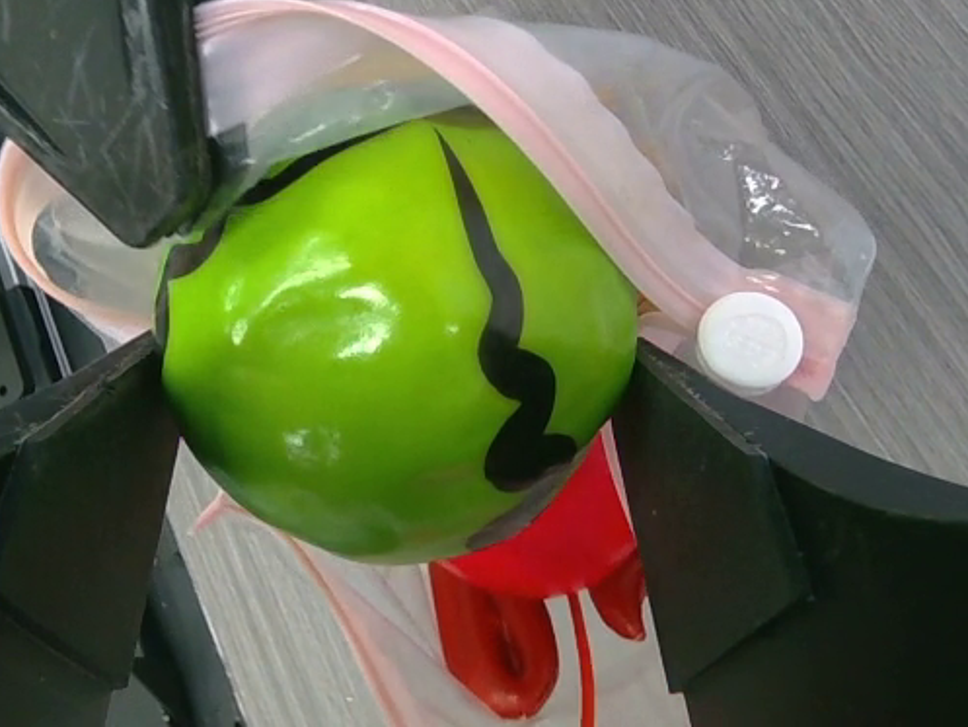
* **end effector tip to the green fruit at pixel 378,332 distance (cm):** 5
